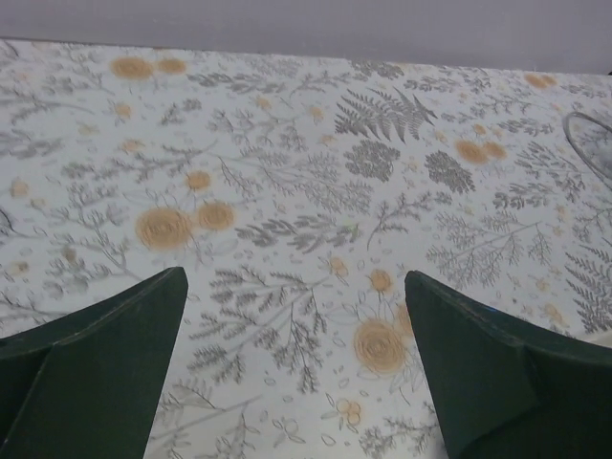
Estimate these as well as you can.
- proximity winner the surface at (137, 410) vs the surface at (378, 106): The surface at (137, 410)
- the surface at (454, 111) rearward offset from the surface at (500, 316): 39.5 centimetres
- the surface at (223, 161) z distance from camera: 33.8 centimetres
